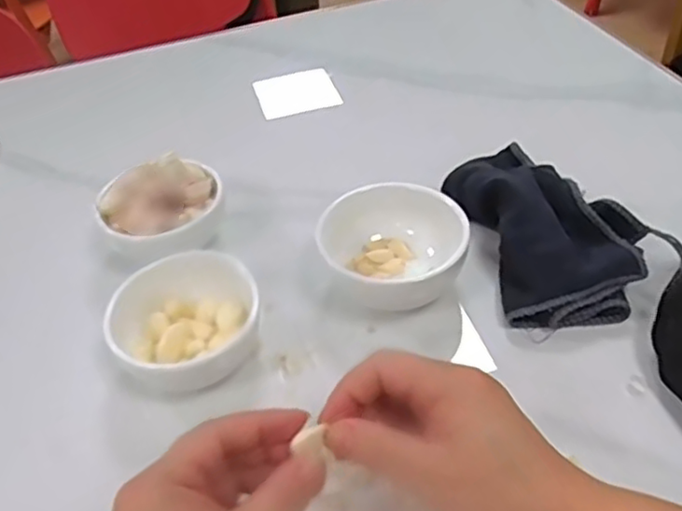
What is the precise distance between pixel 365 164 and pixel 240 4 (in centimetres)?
70.0

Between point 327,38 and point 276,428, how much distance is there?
1.691 feet

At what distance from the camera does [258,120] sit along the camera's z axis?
0.733 meters

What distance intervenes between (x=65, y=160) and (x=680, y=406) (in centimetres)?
61.9

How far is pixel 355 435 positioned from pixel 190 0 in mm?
1163

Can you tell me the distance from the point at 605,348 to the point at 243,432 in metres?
0.236

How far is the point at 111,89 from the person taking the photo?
27.96 inches

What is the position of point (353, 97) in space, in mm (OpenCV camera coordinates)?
(13, -168, 691)

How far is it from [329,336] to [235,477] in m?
0.144

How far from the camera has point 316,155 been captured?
0.727 metres

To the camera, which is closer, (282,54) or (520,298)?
(520,298)

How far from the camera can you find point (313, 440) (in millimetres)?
288

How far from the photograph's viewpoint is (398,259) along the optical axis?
1.477ft

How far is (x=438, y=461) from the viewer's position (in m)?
0.265

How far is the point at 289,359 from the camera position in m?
0.402

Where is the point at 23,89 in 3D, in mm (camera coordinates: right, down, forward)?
(-336, -175, 682)

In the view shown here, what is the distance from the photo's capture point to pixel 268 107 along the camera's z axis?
2.384ft

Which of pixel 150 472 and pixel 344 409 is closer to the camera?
pixel 150 472

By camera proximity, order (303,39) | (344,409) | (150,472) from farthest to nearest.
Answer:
(303,39), (344,409), (150,472)

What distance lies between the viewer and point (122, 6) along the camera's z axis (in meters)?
1.248

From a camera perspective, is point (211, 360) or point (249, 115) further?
point (249, 115)

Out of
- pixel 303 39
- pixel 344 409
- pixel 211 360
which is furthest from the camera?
pixel 303 39

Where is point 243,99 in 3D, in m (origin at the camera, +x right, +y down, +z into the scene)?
(-0.111, -0.176, 0.730)
